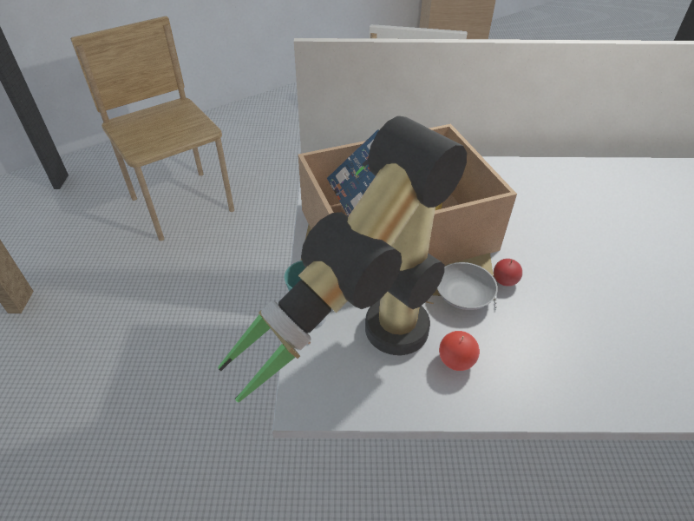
Report the depth value at the bowl near (x=468, y=286). Use metres.

1.15 meters

From where the camera stands, is point (x=553, y=165) or point (x=346, y=483) closer?

point (x=553, y=165)

Looking at this photo, would you say point (x=500, y=108) is nearer to the camera than point (x=153, y=283)? Write 1 for yes and 0 for no.

1

Checking: how far is point (x=517, y=266) from my camera right now? Use metres.

1.12 meters

What depth does the camera see point (x=324, y=187) at? Use metres.

1.29 meters

Give me the direct distance from the bowl near (x=468, y=286) to point (x=500, y=108). Use metres.

0.61 meters

